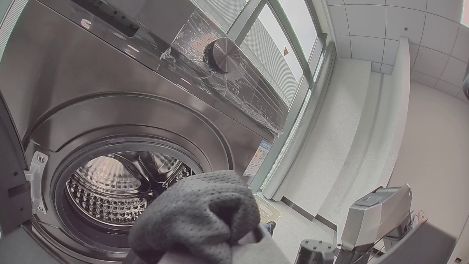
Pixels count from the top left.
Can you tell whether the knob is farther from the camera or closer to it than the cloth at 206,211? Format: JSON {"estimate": "farther"}
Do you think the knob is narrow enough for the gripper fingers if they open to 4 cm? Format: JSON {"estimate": false}
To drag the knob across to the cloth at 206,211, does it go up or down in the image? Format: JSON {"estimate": "down"}
